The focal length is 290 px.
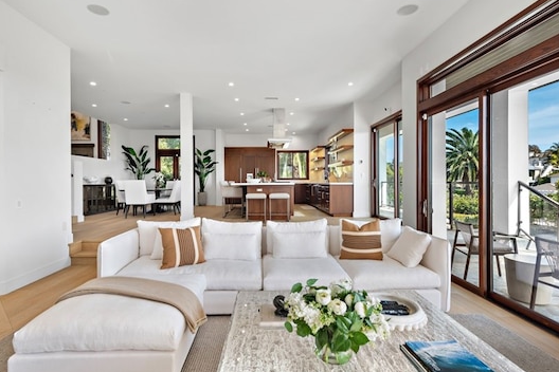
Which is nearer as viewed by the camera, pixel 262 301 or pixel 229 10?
pixel 262 301

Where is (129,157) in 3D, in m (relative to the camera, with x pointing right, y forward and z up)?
(-5.51, 10.35, 1.03)

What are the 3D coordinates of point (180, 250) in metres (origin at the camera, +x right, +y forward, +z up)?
(-1.00, 2.89, -0.65)

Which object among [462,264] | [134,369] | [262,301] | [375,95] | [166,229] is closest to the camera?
[134,369]

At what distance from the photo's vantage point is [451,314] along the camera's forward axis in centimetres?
295

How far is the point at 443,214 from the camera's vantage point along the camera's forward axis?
4.21 meters

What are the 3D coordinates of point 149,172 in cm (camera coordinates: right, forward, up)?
(-493, 1074, 51)

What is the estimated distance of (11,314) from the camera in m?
2.76

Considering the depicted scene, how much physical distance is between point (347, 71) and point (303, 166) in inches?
296

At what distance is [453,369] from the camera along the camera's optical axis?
4.41 ft

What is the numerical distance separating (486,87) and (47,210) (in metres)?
5.49

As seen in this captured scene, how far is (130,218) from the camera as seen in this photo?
24.3ft

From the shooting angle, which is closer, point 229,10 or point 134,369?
point 134,369

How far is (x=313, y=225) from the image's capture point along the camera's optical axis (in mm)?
3362

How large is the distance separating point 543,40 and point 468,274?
2.57 metres

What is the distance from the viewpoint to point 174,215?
27.1 ft

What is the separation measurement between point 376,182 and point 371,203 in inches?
24.8

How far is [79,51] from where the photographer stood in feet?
13.6

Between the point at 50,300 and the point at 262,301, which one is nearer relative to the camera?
the point at 262,301

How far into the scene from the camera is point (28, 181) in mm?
3372

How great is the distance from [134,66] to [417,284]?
515 cm

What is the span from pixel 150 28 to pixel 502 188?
4.48m

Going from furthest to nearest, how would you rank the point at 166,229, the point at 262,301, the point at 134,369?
the point at 166,229 → the point at 262,301 → the point at 134,369
